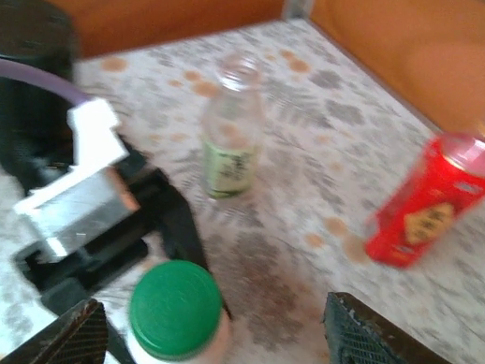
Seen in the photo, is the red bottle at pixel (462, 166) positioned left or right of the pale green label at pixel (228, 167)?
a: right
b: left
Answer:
a
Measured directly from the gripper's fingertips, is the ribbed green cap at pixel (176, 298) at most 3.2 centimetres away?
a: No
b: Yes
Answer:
a
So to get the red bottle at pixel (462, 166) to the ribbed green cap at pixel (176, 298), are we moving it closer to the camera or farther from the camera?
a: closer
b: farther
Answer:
a
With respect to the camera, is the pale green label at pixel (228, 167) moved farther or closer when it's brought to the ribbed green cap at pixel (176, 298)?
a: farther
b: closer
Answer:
b
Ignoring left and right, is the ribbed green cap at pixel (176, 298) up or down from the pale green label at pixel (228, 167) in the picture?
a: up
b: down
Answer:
b
